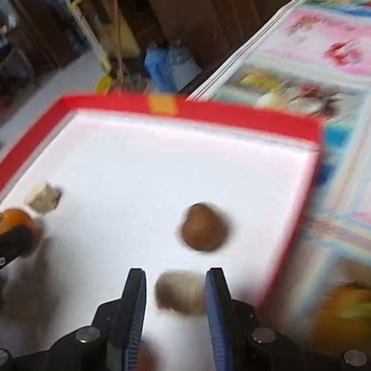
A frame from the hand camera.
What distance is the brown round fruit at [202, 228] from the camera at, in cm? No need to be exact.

approximately 15 centimeters

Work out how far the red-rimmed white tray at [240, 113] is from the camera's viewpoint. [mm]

approximately 199 millimeters

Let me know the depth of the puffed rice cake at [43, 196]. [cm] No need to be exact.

approximately 22 centimeters

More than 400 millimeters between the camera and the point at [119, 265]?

no

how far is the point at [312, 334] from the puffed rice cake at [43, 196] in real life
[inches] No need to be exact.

approximately 8 inches

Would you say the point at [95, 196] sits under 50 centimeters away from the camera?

yes

